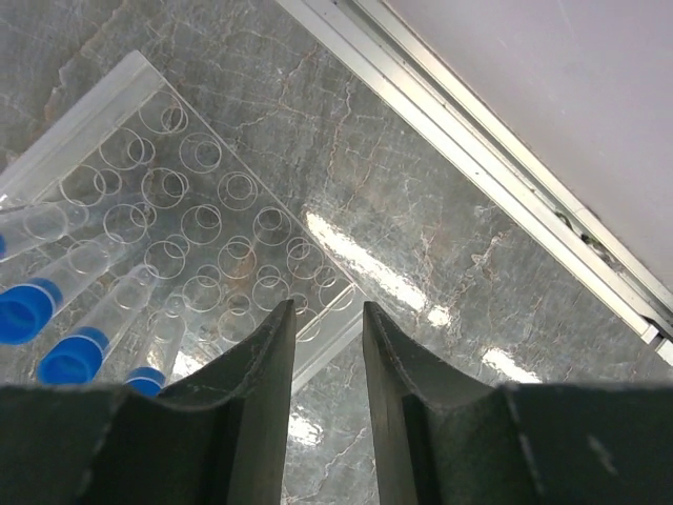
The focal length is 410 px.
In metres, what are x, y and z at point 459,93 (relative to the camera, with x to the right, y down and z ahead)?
(0.064, -0.083, 0.210)

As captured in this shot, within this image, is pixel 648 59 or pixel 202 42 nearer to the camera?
pixel 648 59

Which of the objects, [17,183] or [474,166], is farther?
[474,166]

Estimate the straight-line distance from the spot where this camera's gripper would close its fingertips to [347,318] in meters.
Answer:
0.062

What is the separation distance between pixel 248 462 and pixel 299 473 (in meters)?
0.176

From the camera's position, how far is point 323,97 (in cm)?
18.6

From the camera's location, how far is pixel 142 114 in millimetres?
172

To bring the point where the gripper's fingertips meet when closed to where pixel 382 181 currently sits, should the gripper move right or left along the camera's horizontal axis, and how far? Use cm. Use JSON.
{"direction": "right", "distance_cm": 2.5}

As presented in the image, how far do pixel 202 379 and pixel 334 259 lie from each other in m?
0.126

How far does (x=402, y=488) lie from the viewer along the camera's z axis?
7.3 centimetres

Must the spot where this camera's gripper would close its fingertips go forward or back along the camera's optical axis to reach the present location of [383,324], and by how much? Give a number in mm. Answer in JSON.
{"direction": "back", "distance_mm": 33}

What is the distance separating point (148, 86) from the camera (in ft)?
0.561

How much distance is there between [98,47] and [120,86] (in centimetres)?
1.7

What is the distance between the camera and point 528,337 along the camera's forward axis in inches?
9.18

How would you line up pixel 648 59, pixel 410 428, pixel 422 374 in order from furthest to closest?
pixel 648 59, pixel 422 374, pixel 410 428

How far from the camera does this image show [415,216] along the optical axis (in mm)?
206

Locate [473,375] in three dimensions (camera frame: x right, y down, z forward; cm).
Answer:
(7.9, 6.9, 23.1)

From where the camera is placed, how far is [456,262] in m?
0.215

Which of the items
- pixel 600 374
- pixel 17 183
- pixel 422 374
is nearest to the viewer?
pixel 422 374

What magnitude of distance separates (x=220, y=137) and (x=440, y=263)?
0.406 ft

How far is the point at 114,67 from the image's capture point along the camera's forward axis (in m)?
0.167

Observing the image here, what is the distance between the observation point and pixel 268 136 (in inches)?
7.27

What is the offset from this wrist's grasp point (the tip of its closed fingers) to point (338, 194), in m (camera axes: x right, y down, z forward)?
(0.004, -0.049, 0.047)

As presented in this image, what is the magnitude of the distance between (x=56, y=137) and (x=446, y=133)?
0.176 metres

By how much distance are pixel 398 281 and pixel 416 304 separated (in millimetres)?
17

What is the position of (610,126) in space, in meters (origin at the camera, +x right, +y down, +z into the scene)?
(0.125, -0.058, 0.185)

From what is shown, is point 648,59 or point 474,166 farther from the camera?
point 474,166
